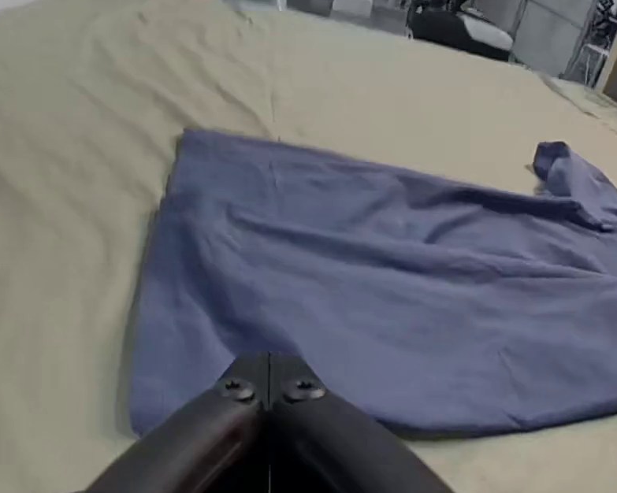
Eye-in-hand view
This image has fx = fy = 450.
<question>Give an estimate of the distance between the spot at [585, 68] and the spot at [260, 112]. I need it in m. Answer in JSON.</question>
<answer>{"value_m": 3.084}</answer>
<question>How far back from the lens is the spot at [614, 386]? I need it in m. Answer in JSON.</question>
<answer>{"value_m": 0.320}</answer>
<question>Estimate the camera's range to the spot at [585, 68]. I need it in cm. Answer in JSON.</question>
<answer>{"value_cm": 260.3}</answer>
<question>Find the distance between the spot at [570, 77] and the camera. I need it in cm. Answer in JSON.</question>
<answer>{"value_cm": 257.5}</answer>
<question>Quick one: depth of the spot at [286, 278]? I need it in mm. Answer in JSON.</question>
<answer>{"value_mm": 329}</answer>
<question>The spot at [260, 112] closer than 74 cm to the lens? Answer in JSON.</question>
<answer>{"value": true}</answer>
